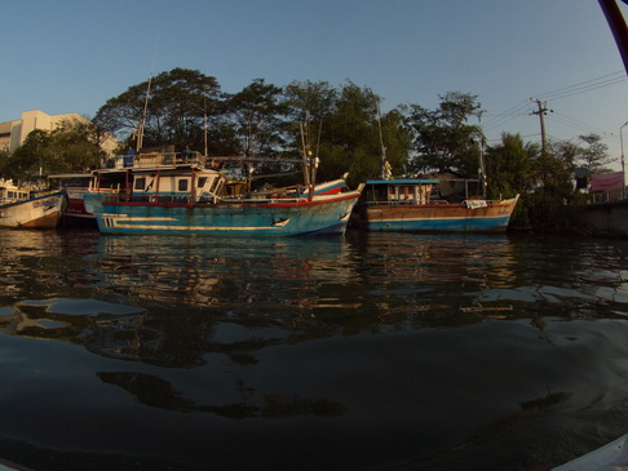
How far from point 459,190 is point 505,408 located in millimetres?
30895

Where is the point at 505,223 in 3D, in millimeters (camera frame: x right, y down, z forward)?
(10252, -619, 21827)

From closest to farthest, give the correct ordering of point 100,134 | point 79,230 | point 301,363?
point 301,363, point 79,230, point 100,134

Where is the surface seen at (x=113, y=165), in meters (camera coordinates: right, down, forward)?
(-11.73, -4.07, 22.63)

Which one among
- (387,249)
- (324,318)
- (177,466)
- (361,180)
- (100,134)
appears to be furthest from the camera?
(100,134)

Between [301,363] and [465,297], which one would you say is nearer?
[301,363]

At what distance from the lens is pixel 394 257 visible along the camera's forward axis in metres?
9.17

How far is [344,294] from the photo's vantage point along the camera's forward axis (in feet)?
15.9

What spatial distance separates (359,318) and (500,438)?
1998mm

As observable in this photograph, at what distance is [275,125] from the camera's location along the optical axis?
3199 centimetres

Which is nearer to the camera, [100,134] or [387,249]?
[387,249]

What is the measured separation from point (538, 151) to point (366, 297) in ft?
97.5

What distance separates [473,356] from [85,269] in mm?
6372

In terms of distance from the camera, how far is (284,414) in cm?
193

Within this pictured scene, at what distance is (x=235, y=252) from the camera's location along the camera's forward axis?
9.96 meters

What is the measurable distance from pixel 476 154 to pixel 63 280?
1203 inches

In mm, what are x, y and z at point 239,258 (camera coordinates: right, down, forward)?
(-1626, 507, 8560)

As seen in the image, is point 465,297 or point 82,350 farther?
point 465,297

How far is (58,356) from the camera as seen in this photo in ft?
8.44

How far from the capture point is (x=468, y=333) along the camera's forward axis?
3.25m

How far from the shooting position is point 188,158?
18.7m

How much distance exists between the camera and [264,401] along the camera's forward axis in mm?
2057

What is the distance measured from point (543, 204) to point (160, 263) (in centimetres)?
2395
